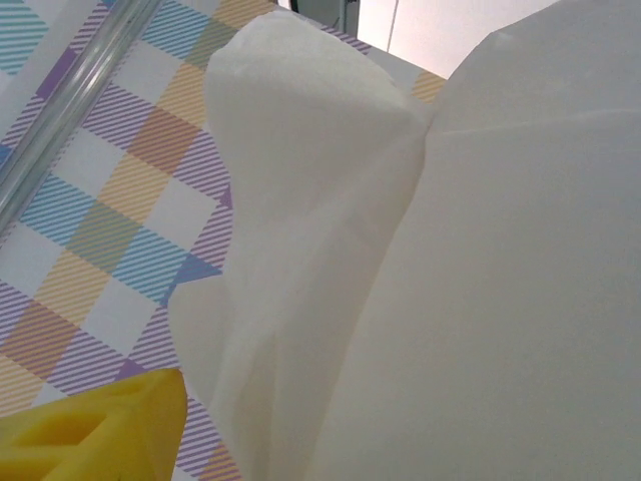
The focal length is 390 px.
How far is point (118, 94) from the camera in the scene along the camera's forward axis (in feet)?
2.065

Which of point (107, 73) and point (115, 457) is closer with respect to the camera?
point (115, 457)

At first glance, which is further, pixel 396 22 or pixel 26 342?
pixel 396 22

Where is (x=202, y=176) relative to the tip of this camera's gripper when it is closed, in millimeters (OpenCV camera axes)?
(-173, -135, 510)

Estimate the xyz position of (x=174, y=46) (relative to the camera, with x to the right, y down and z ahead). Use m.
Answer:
(-0.229, -0.319, 0.638)

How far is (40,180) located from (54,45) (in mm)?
202

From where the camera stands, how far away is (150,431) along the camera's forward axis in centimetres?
7.5

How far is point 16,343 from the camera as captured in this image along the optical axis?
57.7 cm

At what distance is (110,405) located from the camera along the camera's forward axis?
7.2 cm

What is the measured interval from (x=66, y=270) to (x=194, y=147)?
0.883ft

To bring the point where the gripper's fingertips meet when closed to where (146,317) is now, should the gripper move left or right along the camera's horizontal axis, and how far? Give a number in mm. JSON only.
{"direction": "left", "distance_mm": 248}

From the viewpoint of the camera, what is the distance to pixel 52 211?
23.88 inches

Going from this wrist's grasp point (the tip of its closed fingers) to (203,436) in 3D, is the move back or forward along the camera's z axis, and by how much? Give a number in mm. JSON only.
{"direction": "forward", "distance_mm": 452}

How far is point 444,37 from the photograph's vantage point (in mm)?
1994

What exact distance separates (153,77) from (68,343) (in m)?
0.431

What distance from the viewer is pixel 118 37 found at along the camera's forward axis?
625 mm

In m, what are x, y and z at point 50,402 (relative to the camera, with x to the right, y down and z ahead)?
(-0.382, 0.232, 0.562)

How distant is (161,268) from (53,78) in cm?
33.2

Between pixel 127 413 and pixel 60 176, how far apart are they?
2.198 feet

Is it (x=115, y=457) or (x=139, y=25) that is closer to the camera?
(x=115, y=457)

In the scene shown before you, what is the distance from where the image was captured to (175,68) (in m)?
0.632

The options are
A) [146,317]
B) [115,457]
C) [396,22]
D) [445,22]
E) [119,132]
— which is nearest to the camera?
[115,457]

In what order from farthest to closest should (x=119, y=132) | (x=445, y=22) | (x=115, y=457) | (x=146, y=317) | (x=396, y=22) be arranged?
(x=396, y=22) > (x=445, y=22) > (x=119, y=132) > (x=146, y=317) > (x=115, y=457)

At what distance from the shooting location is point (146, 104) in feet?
2.051

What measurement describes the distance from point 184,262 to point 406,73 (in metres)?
0.442

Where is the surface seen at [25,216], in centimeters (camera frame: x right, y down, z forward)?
(-45.1, -3.9, 60.7)

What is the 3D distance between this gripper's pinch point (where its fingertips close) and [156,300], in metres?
0.542
